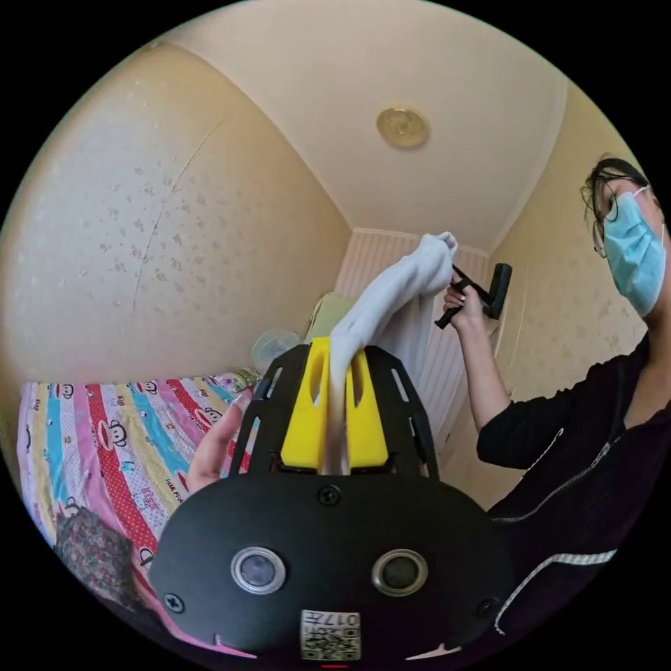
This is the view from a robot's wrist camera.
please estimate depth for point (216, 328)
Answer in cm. Around 160.8 centimeters
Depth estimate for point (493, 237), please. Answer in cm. Around 206.7 centimeters
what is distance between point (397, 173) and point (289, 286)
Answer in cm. Around 181.9 centimeters
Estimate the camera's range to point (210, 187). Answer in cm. Around 104.6 centimeters
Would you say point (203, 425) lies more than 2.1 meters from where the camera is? No
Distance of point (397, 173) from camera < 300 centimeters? Yes
